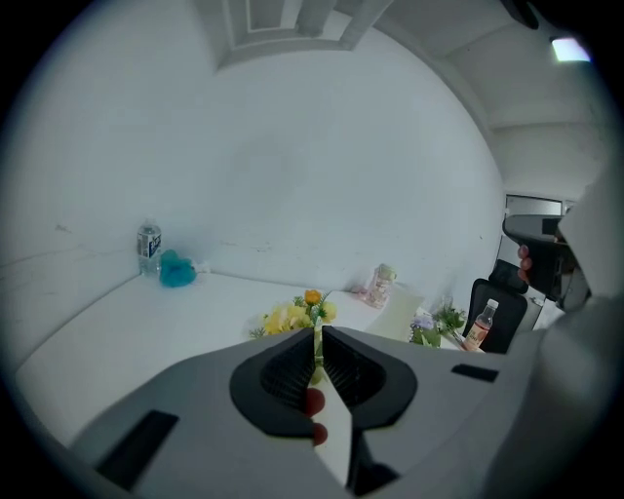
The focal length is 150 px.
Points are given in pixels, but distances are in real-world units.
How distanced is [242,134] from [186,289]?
21.43 inches

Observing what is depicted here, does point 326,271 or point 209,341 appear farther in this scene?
point 326,271

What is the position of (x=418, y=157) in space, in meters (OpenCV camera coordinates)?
(0.553, -0.502, 0.607)

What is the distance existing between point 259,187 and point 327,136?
0.326 m

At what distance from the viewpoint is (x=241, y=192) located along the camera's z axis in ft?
1.522

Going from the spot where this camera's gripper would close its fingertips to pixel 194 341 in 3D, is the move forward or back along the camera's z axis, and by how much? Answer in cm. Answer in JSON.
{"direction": "forward", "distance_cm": 10.4}

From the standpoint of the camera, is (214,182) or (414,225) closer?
(214,182)

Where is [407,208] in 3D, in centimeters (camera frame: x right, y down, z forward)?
(46.7, -22.1, 65.7)

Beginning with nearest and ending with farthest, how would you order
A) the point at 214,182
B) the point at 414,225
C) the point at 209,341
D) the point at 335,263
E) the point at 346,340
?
the point at 346,340, the point at 209,341, the point at 214,182, the point at 335,263, the point at 414,225

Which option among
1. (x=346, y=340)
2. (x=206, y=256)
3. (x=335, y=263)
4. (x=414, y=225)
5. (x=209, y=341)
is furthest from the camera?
(x=414, y=225)

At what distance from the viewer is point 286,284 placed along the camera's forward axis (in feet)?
1.927

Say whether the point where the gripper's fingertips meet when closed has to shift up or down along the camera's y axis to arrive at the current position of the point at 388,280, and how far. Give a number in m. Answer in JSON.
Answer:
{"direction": "down", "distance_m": 0.058}

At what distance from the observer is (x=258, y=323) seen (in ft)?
1.087

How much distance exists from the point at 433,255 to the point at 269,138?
3.563 ft

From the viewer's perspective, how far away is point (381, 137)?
21.07 inches

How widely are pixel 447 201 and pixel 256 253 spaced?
114.2cm

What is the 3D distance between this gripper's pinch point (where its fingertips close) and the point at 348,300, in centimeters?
51.1

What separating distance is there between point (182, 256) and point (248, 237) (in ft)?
0.900

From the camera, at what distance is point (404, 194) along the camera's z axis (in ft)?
2.080

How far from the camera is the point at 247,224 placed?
0.497 m

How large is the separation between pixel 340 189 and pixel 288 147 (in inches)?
10.00

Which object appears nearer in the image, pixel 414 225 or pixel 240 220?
pixel 240 220

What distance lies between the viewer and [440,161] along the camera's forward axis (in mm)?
652

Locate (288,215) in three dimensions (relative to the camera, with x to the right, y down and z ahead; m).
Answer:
(-0.097, -0.132, 0.527)

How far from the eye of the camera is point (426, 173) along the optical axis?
2.111ft

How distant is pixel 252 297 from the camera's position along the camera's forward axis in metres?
0.427

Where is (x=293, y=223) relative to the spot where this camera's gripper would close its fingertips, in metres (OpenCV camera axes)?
(-0.085, -0.158, 0.430)
